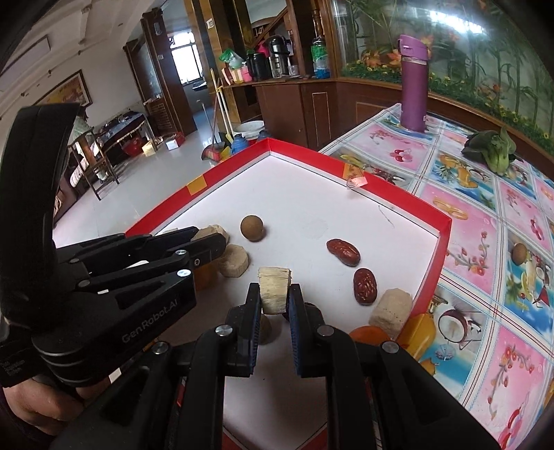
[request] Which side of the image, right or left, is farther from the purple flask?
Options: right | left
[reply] left
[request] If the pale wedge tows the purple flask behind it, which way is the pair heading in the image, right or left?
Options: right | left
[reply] left
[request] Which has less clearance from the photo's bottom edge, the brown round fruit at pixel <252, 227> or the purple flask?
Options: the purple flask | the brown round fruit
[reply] the brown round fruit
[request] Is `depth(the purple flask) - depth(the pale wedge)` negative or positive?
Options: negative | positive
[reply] positive
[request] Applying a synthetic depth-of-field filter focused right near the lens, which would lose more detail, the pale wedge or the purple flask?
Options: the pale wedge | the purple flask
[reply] the purple flask
